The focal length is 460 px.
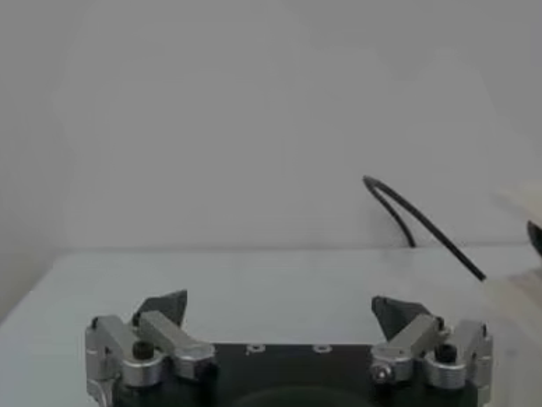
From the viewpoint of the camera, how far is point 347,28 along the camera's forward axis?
49.7 centimetres

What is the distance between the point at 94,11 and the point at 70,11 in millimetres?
25

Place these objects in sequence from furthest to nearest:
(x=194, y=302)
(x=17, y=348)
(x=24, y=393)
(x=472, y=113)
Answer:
1. (x=472, y=113)
2. (x=194, y=302)
3. (x=17, y=348)
4. (x=24, y=393)

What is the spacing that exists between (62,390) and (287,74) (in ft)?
1.232

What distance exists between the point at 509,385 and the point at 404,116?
300 mm

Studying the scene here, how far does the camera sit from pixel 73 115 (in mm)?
513

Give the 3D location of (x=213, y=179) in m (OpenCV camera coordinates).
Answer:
(-0.070, -0.029, 0.549)

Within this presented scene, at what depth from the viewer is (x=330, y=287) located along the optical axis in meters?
0.495

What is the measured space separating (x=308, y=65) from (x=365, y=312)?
0.270 meters

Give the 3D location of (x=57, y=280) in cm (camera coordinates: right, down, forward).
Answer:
(-23.8, 8.6, 50.6)

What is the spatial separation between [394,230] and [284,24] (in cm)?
28.3

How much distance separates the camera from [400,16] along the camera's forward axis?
0.495m

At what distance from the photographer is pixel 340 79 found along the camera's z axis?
1.696ft

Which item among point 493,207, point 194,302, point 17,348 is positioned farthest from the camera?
point 493,207

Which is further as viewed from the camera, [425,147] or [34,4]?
[425,147]

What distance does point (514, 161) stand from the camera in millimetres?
570

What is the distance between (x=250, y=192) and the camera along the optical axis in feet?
1.829

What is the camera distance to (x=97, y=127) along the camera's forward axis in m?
0.519

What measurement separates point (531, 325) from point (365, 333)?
204mm

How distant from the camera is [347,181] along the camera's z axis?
561mm

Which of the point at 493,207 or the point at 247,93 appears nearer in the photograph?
the point at 247,93

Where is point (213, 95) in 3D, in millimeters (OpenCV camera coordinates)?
(-66, -121, 515)
